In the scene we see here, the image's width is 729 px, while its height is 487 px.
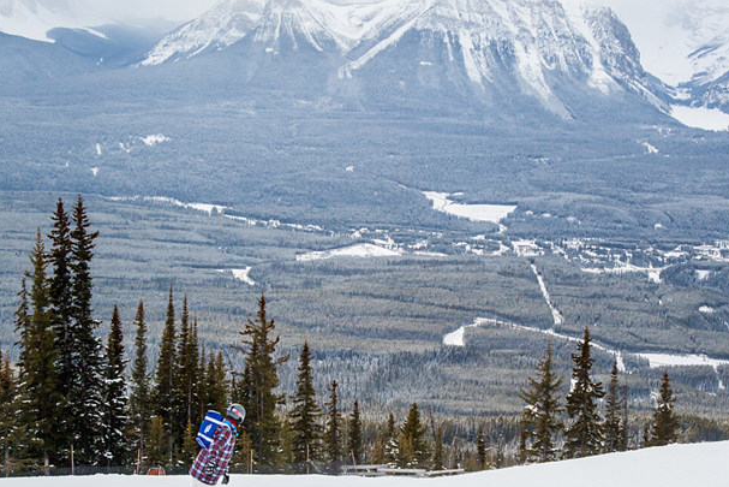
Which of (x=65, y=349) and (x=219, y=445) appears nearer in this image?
(x=219, y=445)

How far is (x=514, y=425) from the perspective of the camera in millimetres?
78062

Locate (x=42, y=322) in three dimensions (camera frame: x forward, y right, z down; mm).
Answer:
(34647, -12205, 3003)

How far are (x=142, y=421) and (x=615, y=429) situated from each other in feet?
78.2

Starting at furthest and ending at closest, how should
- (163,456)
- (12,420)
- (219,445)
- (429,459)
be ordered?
(429,459), (163,456), (12,420), (219,445)

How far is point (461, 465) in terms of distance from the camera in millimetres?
56777

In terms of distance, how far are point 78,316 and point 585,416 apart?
23.5 metres

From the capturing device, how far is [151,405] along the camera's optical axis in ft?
144

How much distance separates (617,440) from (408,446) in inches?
432

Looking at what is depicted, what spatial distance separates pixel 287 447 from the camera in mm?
45460

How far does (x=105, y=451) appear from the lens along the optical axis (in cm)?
3693

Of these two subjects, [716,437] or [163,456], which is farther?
[716,437]

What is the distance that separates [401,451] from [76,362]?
2007 cm

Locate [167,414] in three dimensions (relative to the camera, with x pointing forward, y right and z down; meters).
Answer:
(43.18, -9.31, 8.06)

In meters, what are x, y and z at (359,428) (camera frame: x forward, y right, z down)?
(51.93, -0.27, 10.51)

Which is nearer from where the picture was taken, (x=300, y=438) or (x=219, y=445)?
(x=219, y=445)

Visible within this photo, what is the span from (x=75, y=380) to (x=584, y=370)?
22.8 m

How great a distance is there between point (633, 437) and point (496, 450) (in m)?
10.3

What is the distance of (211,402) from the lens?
1712 inches

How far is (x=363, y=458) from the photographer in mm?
56461

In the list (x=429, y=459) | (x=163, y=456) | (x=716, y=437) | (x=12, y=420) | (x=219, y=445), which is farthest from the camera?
(x=716, y=437)

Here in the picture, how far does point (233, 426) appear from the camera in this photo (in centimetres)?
1497

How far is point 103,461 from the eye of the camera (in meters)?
36.8
